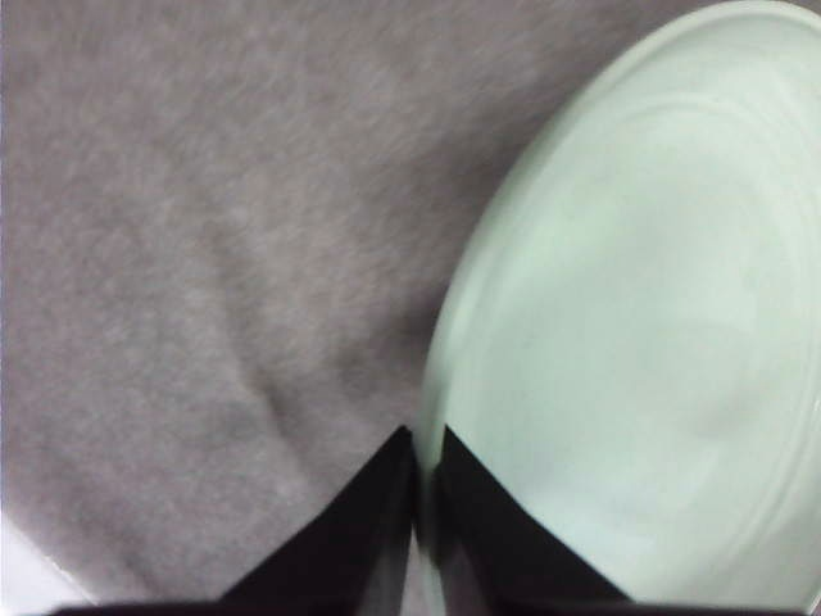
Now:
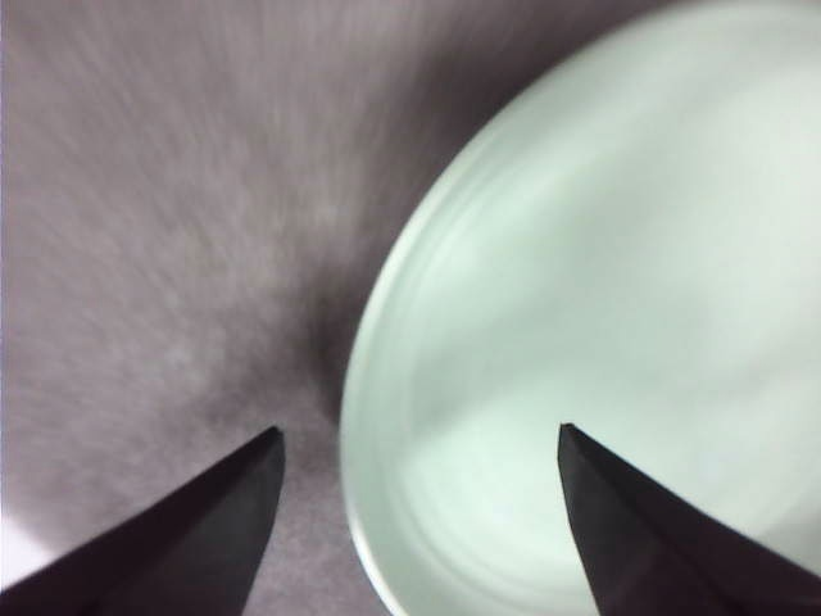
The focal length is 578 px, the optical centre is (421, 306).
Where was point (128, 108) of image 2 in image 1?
[72, 130]
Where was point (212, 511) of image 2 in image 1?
on the gripper
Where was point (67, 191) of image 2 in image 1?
[23, 197]
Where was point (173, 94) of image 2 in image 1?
[108, 118]
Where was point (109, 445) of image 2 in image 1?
[58, 413]
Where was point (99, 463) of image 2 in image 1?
[49, 430]
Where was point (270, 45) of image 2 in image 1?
[184, 79]
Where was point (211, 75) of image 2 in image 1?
[138, 103]
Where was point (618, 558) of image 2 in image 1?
on the gripper
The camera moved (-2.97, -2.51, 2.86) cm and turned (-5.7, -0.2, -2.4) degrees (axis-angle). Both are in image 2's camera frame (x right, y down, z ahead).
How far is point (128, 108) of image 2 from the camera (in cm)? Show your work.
Match in image 1: (72, 130)
Lens distortion: small
Without the rotation = (72, 130) rotated by (5.7, 0.2, 2.4) degrees = (71, 50)
Parallax in y = 50 − 108 = -58 px
Pixels from centre = 50 − 306 = -256 px
Depth = (focal length × move down − pixels from centre × move ahead) / parallax = (578 × (-2.51) − (-256) × 2.86) / (-58) = (-1450.78 − (-732.16)) / (-58) = -718.62 / (-58) = 12.4 cm
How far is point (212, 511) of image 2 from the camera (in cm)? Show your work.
Match in image 1: it moves with the camera, so can't triangulate
Estimated depth ≈ 8.8 cm
